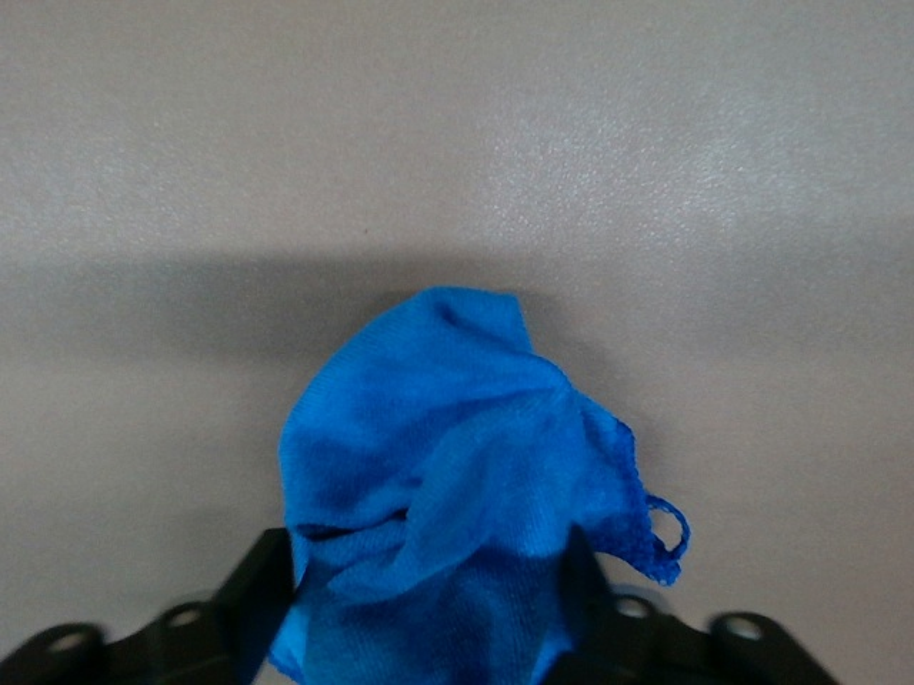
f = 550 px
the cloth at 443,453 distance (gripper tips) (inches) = 1.8
